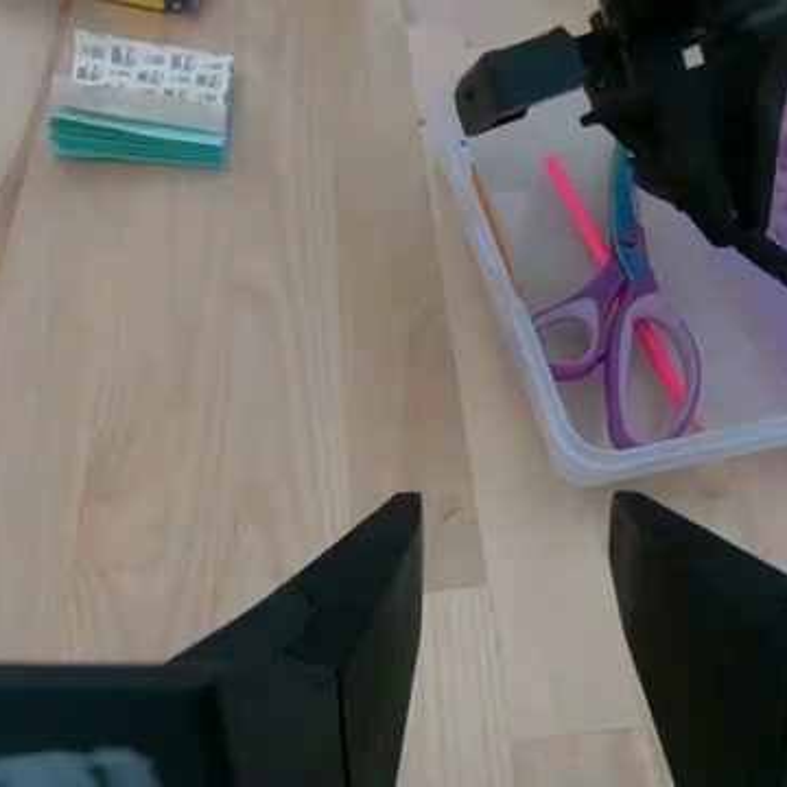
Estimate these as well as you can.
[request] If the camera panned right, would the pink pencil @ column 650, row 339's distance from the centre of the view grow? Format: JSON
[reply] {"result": "no"}
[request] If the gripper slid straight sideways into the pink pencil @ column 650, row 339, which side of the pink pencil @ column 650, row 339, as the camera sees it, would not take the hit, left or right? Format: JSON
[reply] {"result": "right"}
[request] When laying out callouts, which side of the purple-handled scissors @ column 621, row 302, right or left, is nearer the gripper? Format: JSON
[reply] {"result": "left"}
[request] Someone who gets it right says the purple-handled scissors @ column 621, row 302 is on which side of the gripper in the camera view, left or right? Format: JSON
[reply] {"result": "right"}
